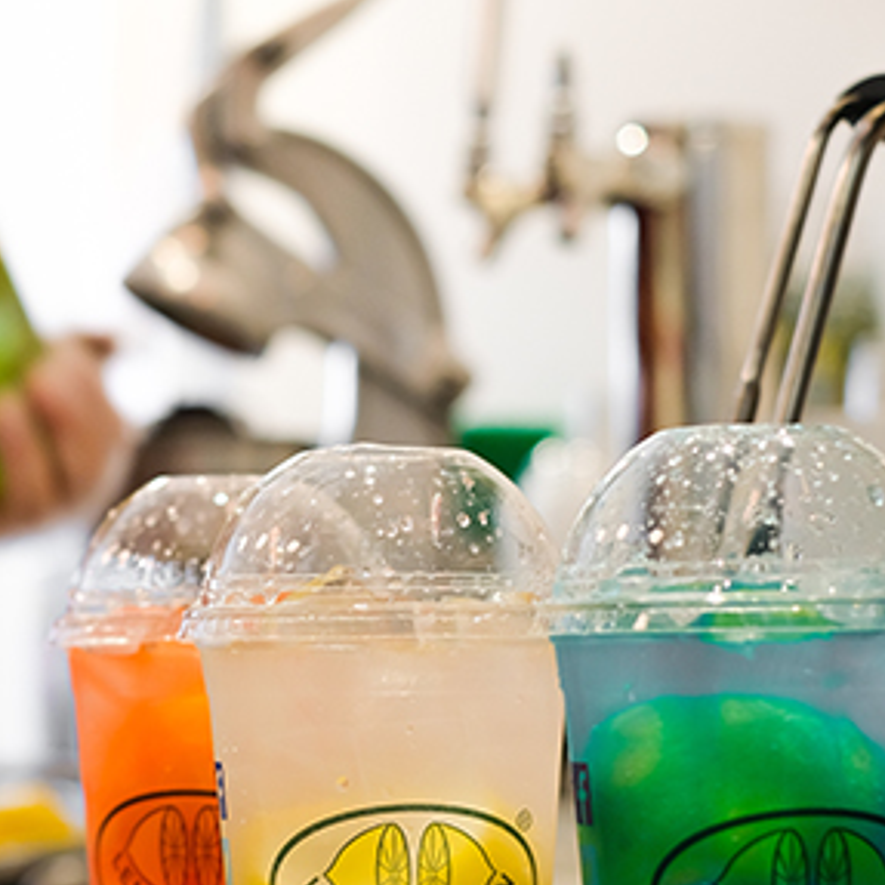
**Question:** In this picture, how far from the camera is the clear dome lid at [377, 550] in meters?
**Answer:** 0.833

